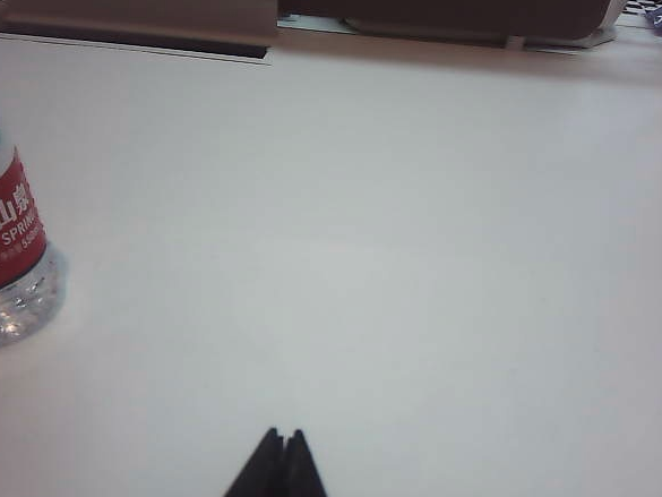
Q: Quick one: the spot at pixel (x=510, y=224) or the spot at pixel (x=498, y=404), which is farther out from the camera?
A: spot at pixel (x=510, y=224)
Q: Let me check the distance from the spot at pixel (x=498, y=404) to the spot at pixel (x=394, y=229). Report lengths in centimeters. Leave out the unit.
A: 14.3
Q: Pick the farther one: the spot at pixel (x=1, y=283) or the spot at pixel (x=325, y=101).
A: spot at pixel (x=325, y=101)
Q: Tell me the distance between the camera and the spot at pixel (x=573, y=165). Report lengths in centimeters. Leave out the unit.
A: 43.4
Q: In this image, is the spot at pixel (x=394, y=229) over 54 centimeters away from the camera? Write 1 for yes and 0 for no.
A: 0
Q: How far back from the lens is the spot at pixel (x=574, y=113)? Report lengths in centimeters. Leave out the unit.
A: 52.3
